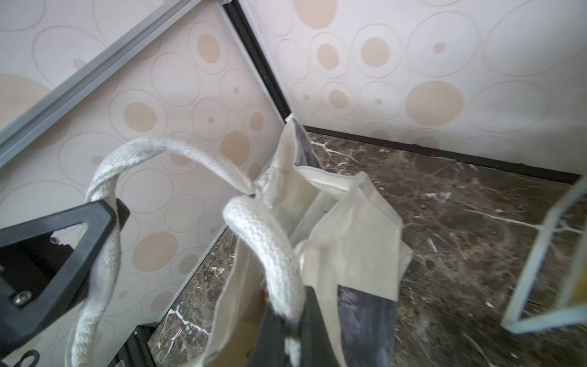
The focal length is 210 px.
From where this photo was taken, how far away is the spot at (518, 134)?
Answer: About 38.1 cm
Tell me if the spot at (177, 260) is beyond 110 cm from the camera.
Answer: No
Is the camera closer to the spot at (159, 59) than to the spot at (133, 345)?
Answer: Yes
